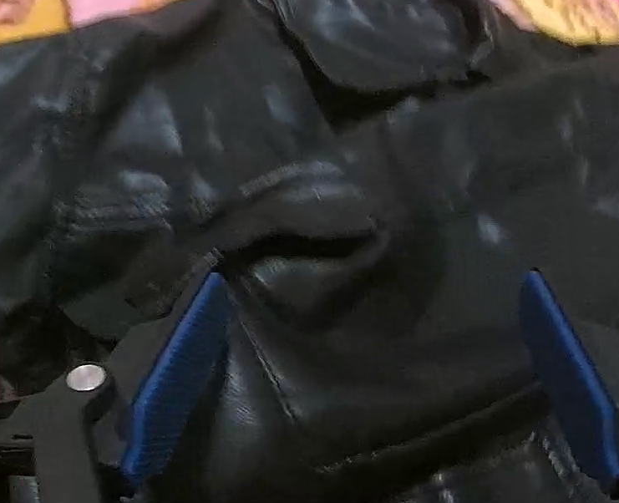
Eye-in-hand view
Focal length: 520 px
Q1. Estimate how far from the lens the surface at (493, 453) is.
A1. Roughly 6.7 inches

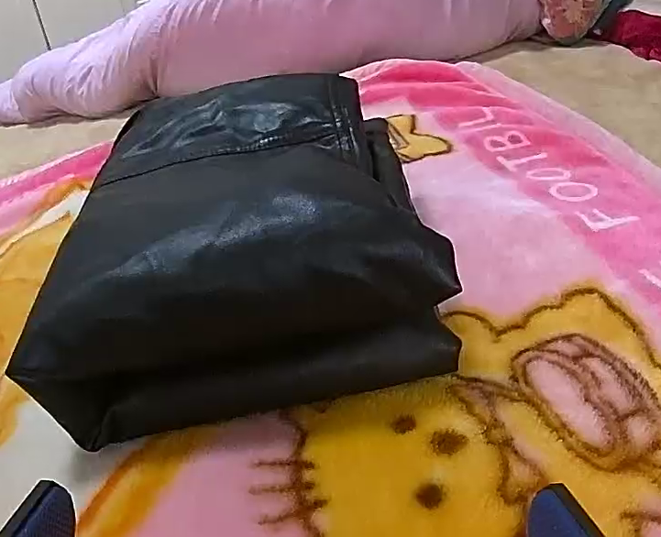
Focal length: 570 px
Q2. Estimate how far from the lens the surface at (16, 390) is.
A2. Roughly 13.3 inches

